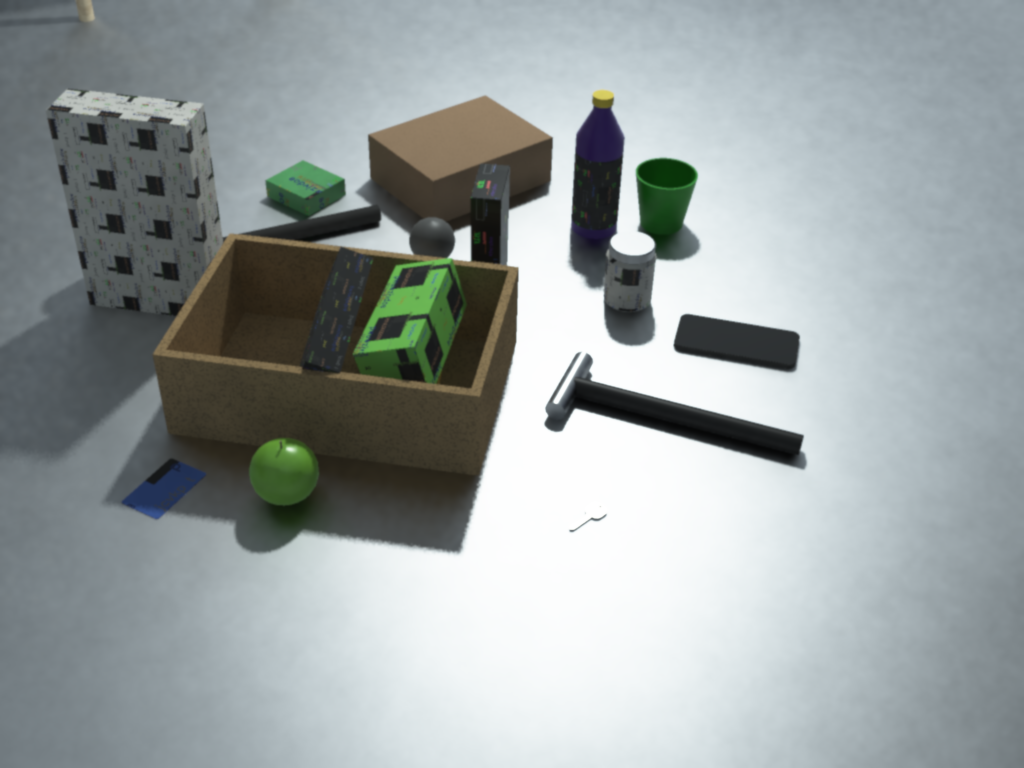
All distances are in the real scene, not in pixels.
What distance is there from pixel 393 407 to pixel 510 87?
989 millimetres

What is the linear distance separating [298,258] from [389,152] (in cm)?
34.4

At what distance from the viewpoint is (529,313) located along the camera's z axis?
175.5 cm

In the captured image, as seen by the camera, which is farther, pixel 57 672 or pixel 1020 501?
pixel 1020 501

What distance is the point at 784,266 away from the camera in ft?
6.092

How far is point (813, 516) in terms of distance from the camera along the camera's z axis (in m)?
1.466

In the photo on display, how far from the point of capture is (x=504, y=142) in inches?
77.25

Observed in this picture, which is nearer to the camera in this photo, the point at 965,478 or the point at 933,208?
the point at 965,478

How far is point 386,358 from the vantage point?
4.808ft

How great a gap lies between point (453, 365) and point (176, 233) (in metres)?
0.390

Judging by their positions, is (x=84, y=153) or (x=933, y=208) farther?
(x=933, y=208)

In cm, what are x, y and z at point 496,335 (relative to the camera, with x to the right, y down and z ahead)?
(-1.8, -5.7, 151.7)

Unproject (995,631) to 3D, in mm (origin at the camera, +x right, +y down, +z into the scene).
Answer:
(501, 256, 1341)

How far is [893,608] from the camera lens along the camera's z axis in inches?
53.63

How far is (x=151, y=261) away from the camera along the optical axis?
1681 mm

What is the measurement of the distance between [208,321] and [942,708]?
0.953m

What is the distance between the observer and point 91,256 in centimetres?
169.5
